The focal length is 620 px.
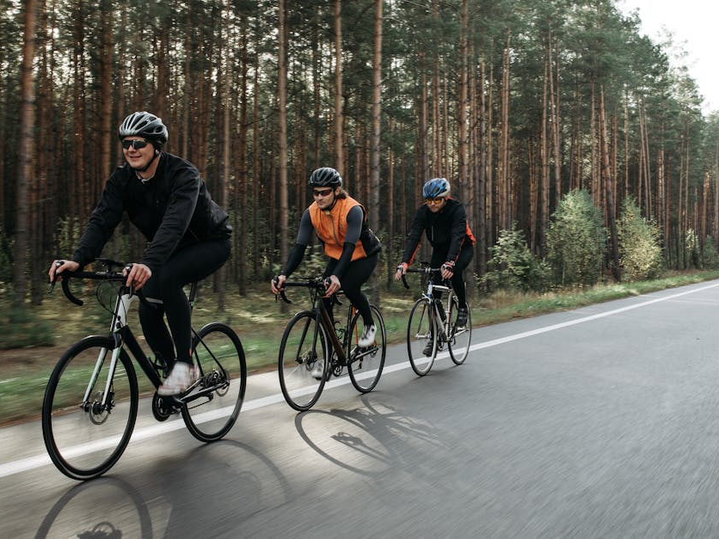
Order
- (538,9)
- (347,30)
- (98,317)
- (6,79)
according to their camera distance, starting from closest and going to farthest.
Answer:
(98,317)
(347,30)
(6,79)
(538,9)

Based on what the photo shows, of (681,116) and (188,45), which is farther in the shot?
(681,116)

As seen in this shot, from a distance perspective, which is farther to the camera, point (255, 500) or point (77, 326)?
point (77, 326)

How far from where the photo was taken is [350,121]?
106ft

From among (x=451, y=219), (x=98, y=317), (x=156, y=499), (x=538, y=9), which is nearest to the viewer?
(x=156, y=499)

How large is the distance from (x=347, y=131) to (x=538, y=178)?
21507 mm

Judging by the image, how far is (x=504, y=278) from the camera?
77.9 feet

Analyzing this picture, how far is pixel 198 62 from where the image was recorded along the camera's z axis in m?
21.4

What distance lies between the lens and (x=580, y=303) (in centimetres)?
1693

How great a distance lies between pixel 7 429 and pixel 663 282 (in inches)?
1130

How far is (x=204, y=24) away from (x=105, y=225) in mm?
18202

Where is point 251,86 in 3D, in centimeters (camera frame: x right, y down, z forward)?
(-485, -822, 2762)

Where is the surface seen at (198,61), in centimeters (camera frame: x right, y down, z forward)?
(-562, -724, 2138)

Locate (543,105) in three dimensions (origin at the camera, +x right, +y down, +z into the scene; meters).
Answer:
(9.82, -8.80, 33.42)

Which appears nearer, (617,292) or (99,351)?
(99,351)

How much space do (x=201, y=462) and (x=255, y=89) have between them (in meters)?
24.5

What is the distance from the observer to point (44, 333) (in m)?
11.5

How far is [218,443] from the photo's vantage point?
13.9 ft

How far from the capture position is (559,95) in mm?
33441

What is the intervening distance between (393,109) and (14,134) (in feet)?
60.3

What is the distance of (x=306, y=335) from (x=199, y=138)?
20.1 m

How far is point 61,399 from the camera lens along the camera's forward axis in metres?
3.29

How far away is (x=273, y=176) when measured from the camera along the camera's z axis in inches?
1393
